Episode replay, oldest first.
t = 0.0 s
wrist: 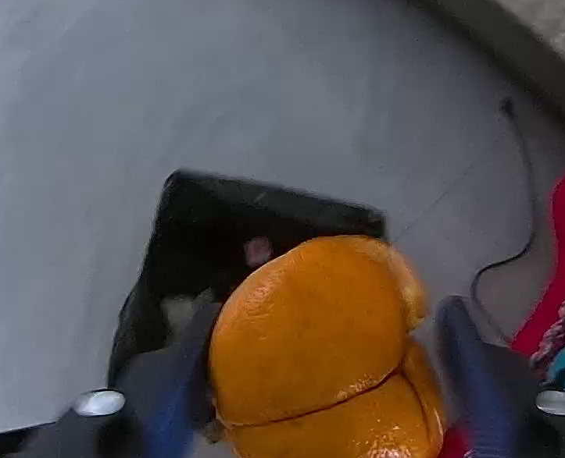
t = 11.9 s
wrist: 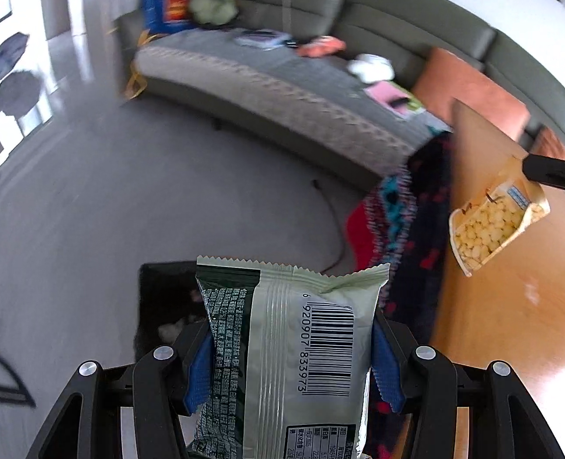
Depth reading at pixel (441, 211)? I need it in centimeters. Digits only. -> 42.1
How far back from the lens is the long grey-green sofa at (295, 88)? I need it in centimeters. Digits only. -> 87.0
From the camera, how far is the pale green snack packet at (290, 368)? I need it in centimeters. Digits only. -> 8.9
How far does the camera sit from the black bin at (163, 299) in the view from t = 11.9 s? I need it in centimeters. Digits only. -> 75.3
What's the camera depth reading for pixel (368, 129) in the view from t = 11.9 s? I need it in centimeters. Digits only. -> 82.6
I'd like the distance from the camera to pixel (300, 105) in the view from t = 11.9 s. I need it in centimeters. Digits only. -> 87.8
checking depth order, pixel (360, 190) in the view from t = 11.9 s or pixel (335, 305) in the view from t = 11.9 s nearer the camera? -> pixel (335, 305) in the view from t = 11.9 s
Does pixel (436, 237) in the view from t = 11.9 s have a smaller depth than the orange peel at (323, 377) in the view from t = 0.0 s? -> no
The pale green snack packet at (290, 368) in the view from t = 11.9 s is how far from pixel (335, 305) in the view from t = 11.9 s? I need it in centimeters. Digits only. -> 3.0
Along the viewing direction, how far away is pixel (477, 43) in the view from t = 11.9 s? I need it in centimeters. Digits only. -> 83.3
